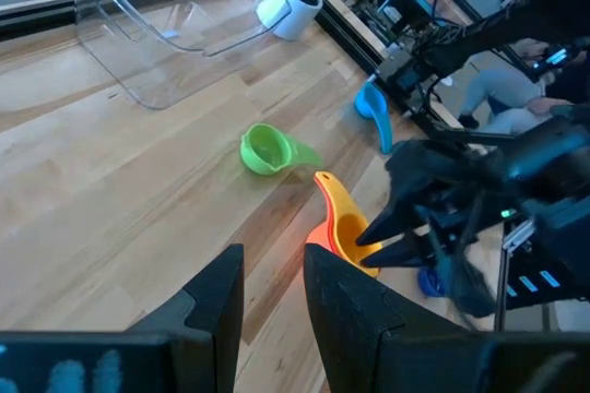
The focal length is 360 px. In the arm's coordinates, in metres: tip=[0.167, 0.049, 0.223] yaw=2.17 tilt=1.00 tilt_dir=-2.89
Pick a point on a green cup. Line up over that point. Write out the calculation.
Green cup: at (273, 152)
Where the gripper would land: (123, 362)
Gap right in the picture ~ 0.145 m
Gap up in the picture ~ 0.264 m
Picture right, in the arm's axes = (cos(yaw), sin(yaw)) = (cos(2.17), sin(2.17)) = (-0.564, 0.826)
Picture up, in the arm's axes = (-sin(yaw), cos(yaw)) = (-0.826, -0.564)
Move = gap right * picture right + gap up * picture up = 0.145 * (-0.564, 0.826) + 0.264 * (-0.826, -0.564) = (-0.300, -0.029) m
Target = tip + move = (0.167, 0.049) + (-0.300, -0.029) = (-0.133, 0.020) m
Length of the move = sqrt((-0.300)**2 + (-0.029)**2) = 0.301 m
Lined up before moving (within 0.02 m)? 0.301 >= 0.02, so no
